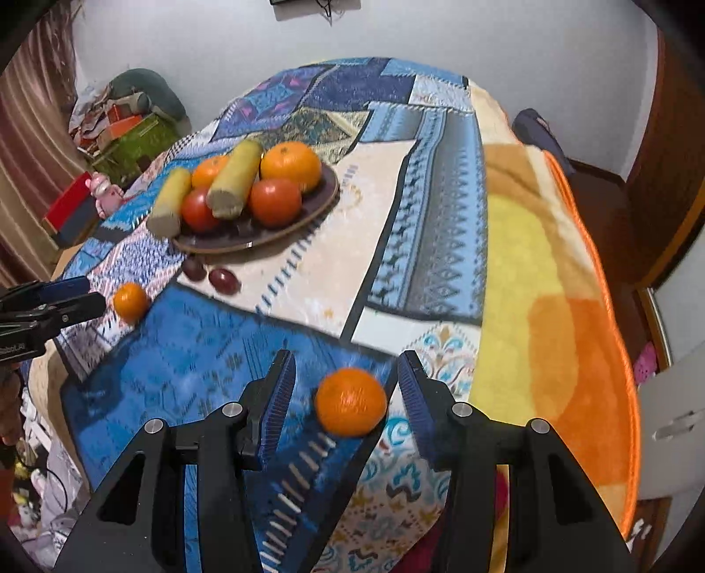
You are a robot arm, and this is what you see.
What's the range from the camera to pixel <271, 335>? Approximately 0.179 m
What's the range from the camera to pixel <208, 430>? Approximately 0.065 m
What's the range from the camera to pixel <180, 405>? Approximately 0.145 m
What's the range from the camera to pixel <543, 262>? Approximately 0.179 m
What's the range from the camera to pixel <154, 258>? Approximately 0.244 m
